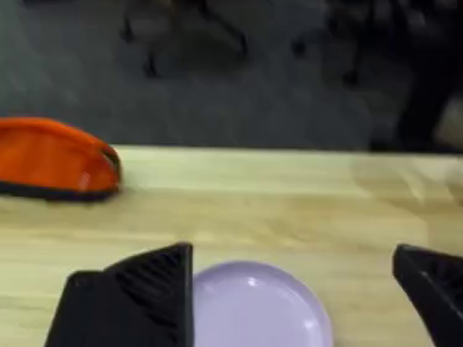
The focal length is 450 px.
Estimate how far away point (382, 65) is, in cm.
245.8
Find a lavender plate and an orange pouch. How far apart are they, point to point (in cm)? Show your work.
Lavender plate: pixel (263, 322), depth ≈ 49.9 cm
Orange pouch: pixel (28, 157), depth ≈ 60.5 cm
Difference across the image ≈ 35.7 cm
Depth difference = 60.5 − 49.9 = 10.6 cm
Straight-line distance = √(difference across the image² + depth difference²) = √(35.7² + 10.6²) = 37.2 cm
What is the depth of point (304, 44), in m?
2.61
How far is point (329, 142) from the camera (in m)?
2.03
